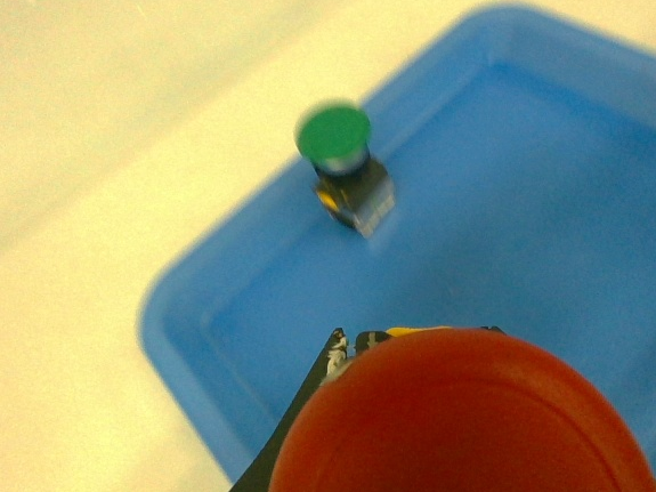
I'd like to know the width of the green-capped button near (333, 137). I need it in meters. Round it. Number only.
0.03
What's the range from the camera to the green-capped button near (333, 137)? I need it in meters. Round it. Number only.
0.22
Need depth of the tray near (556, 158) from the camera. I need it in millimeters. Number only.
281
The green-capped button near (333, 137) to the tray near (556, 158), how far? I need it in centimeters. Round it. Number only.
14
